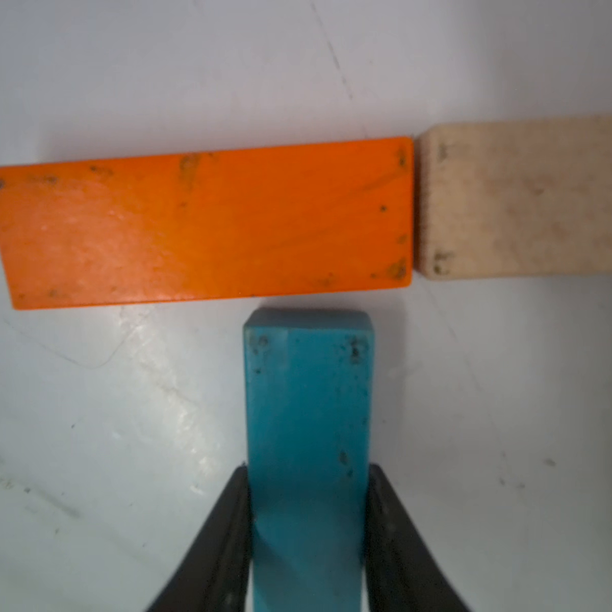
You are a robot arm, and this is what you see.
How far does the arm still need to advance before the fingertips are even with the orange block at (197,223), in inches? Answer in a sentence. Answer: To be level with the orange block at (197,223), the gripper must still advance 0.3 in.
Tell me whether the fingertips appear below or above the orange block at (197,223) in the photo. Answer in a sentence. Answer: In the photo, the fingertips are below the orange block at (197,223).
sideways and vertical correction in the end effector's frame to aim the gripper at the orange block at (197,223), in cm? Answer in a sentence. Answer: It's 2.3 cm to the left and 6.8 cm up in the gripper's frame.
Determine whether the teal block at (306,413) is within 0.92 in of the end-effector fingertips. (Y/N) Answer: N
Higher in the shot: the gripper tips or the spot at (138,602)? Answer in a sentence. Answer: The gripper tips are higher in the shot.
